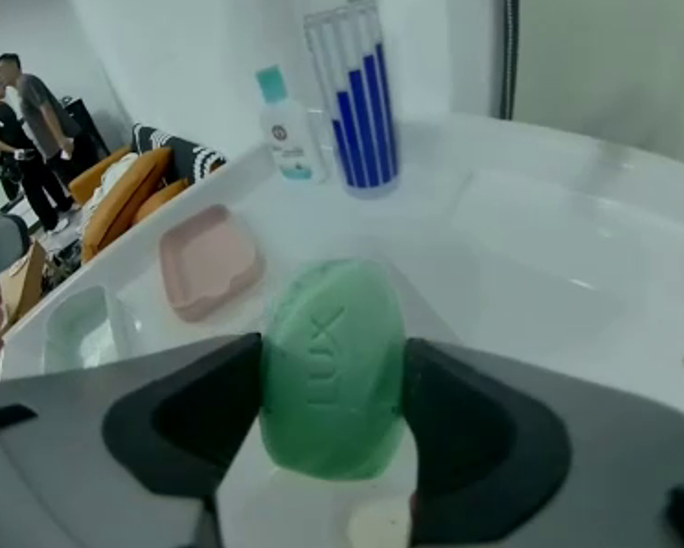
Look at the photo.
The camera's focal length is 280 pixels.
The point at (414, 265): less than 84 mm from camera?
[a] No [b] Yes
[a] No
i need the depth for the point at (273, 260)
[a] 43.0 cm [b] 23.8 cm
[b] 23.8 cm
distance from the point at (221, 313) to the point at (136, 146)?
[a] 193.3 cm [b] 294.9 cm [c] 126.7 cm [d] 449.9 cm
[a] 193.3 cm
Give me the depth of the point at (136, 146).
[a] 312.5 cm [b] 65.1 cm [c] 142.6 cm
[c] 142.6 cm
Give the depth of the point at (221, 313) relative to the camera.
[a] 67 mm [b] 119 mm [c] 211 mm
[c] 211 mm
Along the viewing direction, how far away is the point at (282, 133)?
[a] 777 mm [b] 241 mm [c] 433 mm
[b] 241 mm
